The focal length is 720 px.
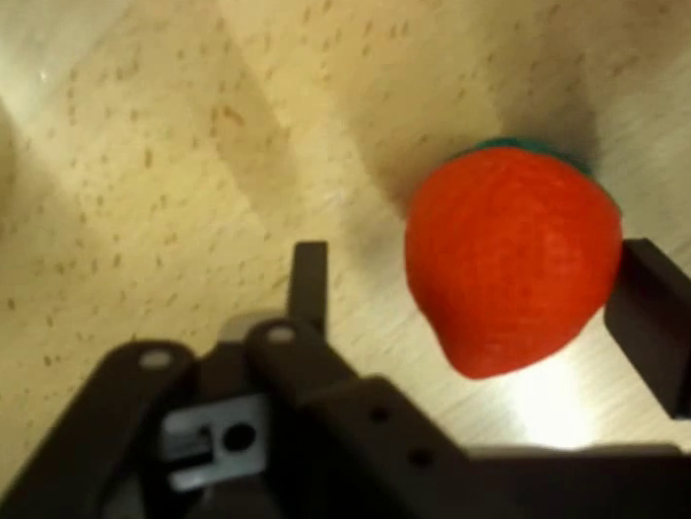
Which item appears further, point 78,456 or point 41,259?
point 41,259

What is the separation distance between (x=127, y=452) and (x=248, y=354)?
2.8 cm

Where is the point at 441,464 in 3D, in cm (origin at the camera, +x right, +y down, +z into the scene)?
(1.1, 2.3, 8.2)

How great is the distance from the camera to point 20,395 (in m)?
0.19

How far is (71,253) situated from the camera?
0.565ft

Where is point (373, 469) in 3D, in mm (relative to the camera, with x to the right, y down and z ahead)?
(3, 24, 82)

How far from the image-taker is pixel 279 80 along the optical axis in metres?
0.15

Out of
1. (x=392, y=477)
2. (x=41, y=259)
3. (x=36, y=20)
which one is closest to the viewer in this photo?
(x=392, y=477)

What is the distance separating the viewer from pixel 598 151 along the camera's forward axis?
0.540 feet

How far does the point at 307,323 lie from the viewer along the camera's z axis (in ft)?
0.40

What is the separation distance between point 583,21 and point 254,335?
0.10 metres

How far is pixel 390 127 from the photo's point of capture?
16.0cm

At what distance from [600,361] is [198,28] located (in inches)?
5.26

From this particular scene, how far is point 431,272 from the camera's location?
14.6cm

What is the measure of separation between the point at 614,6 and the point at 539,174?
0.132ft

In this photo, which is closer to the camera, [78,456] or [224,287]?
[78,456]

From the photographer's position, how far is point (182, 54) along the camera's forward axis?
150 mm

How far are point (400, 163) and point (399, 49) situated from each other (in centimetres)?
2.6

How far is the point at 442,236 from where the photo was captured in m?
0.14

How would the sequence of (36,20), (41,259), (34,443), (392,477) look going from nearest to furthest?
(392,477), (36,20), (41,259), (34,443)

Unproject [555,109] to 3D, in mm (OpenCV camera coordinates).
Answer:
(47, -33, 159)
